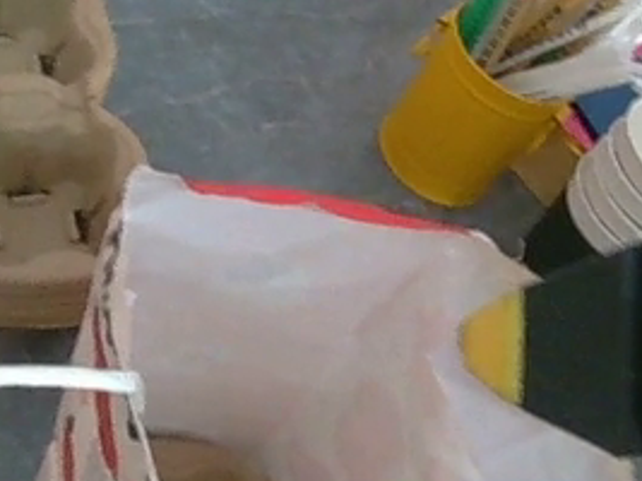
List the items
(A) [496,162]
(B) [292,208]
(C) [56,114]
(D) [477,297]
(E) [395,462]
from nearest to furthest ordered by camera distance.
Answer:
(B) [292,208], (D) [477,297], (E) [395,462], (C) [56,114], (A) [496,162]

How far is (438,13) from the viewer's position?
2.657 ft

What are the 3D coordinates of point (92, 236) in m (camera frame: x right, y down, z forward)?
(-0.118, -0.002, 0.492)

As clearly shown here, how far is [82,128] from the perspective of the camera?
0.490m

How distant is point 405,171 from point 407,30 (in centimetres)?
16.4

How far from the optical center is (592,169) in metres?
0.570

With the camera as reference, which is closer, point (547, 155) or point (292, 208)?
point (292, 208)

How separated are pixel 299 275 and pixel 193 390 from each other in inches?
4.11

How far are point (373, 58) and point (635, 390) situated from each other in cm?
52.1

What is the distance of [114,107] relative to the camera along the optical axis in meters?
0.611

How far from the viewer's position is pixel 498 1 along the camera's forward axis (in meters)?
0.624

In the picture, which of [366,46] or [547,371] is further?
[366,46]

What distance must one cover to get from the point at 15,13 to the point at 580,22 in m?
0.350

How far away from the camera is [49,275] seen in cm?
43.0

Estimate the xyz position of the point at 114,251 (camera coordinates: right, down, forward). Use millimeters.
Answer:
(-55, 3, 255)

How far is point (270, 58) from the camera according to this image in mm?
694

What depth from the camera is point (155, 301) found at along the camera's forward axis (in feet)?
1.068

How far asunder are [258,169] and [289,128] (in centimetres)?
5.0

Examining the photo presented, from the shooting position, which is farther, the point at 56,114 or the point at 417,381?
the point at 56,114

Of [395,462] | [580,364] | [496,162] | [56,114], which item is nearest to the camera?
[580,364]

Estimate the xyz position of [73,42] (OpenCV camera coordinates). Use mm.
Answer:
(-137, -110, 525)

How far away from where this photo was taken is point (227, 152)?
0.628 meters

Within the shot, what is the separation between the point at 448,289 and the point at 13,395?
0.265m
